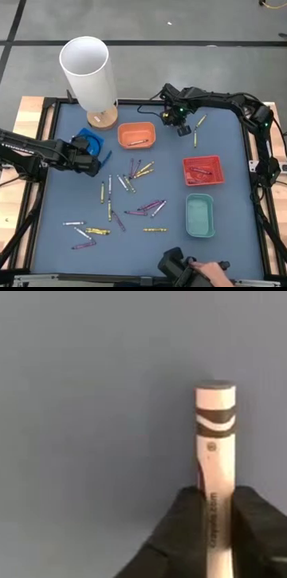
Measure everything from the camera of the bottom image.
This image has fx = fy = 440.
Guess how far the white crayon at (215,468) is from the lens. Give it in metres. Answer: 0.095
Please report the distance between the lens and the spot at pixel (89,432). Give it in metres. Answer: 0.093
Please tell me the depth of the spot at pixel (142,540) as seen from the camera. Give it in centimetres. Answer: 10.0
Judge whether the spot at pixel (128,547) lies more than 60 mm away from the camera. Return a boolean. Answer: true
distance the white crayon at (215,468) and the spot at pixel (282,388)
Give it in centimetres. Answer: 2.2
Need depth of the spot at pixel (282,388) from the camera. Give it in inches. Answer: 3.7
